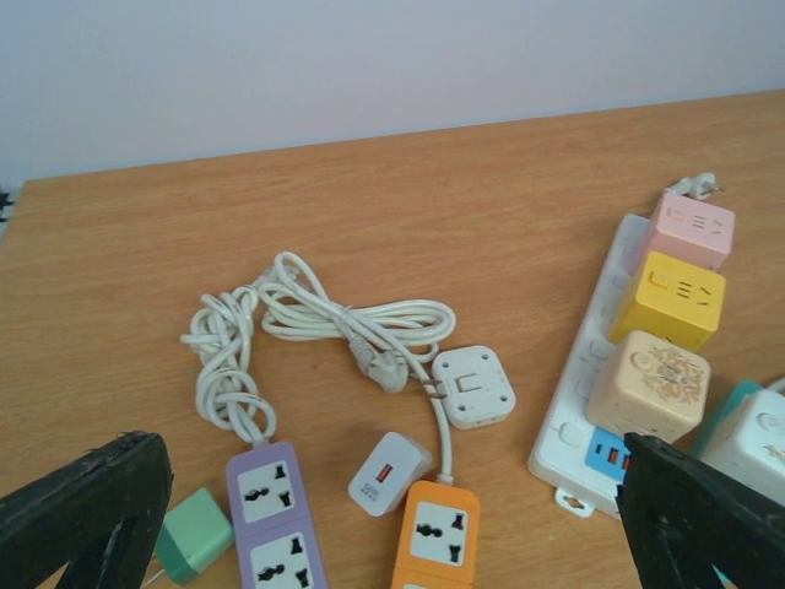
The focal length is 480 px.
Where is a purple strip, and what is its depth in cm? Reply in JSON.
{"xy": [276, 522], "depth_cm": 31.2}
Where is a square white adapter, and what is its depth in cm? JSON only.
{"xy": [474, 387], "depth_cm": 38.9}
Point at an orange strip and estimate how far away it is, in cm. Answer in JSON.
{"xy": [432, 540], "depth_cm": 30.6}
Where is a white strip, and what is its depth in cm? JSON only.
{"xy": [577, 405], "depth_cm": 36.5}
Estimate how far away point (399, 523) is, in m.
0.34
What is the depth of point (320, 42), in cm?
52.8
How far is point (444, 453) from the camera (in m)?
0.36
